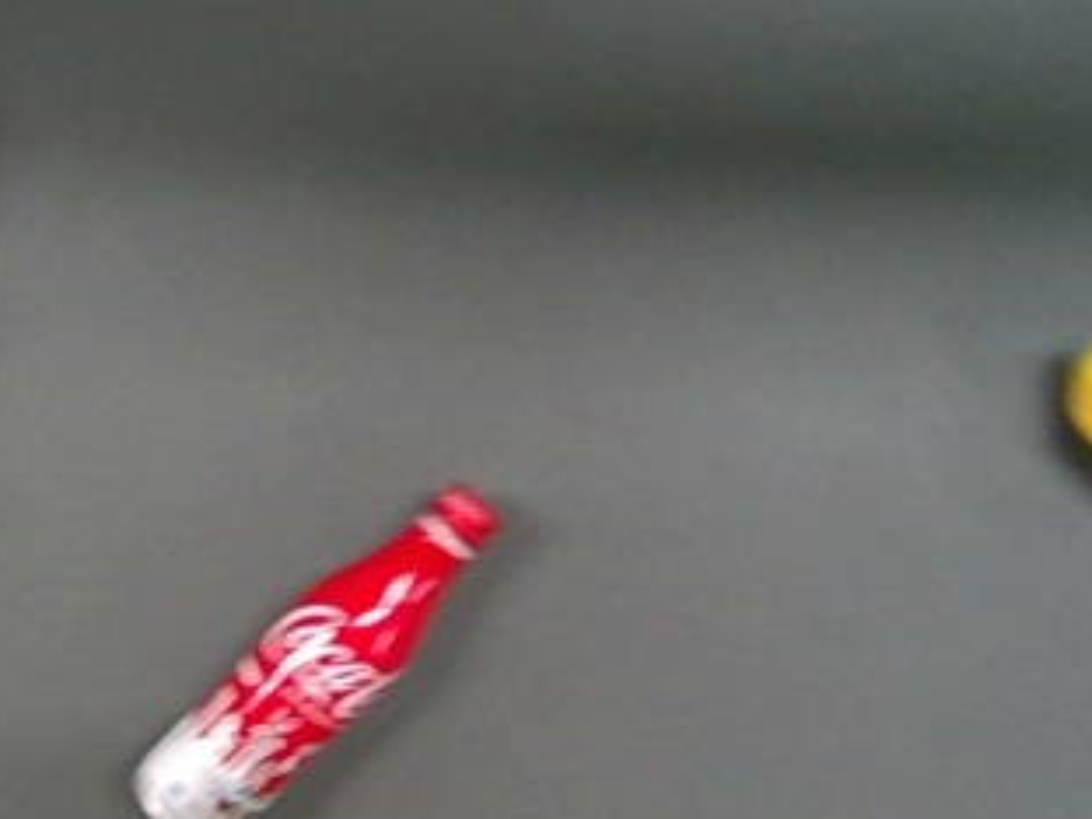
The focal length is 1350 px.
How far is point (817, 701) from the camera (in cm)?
58.8
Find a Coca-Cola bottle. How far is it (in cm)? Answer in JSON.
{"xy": [344, 642], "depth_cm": 55.6}
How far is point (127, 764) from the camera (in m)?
0.622
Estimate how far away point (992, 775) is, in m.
0.583
